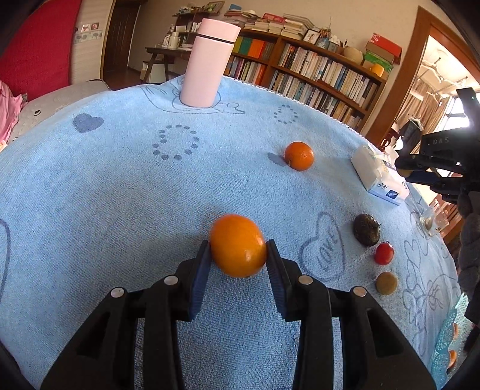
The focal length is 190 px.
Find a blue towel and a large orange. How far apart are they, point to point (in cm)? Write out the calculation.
Blue towel: pixel (120, 192), depth: about 12.1 cm
Large orange: pixel (238, 245), depth: about 10.4 cm
Difference across the image: about 9.6 cm
Depth difference = 12.1 - 10.4 = 1.7 cm
Distance = sqrt(difference across the image^2 + depth difference^2) = sqrt(9.6^2 + 1.7^2) = 9.7 cm
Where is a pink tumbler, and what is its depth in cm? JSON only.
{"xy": [210, 63], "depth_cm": 22.8}
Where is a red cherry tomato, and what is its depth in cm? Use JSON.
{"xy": [384, 253], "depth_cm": 15.5}
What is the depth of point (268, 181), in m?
0.19
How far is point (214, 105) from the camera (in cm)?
31.0
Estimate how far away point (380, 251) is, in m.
0.16
